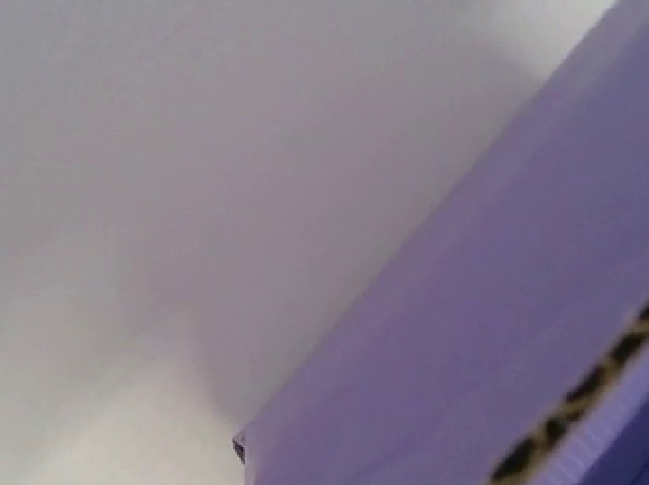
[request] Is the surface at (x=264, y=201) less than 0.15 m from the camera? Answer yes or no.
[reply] No
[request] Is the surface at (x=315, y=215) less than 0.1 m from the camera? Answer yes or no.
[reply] No
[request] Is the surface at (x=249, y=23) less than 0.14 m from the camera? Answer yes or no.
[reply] No
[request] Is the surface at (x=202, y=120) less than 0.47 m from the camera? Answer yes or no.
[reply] Yes
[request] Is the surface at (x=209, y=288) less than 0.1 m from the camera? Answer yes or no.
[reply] No
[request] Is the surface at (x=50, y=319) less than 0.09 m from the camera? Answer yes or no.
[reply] No
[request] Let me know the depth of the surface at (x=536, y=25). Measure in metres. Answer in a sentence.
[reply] The distance from the camera to the surface at (x=536, y=25) comes out to 0.256 m.
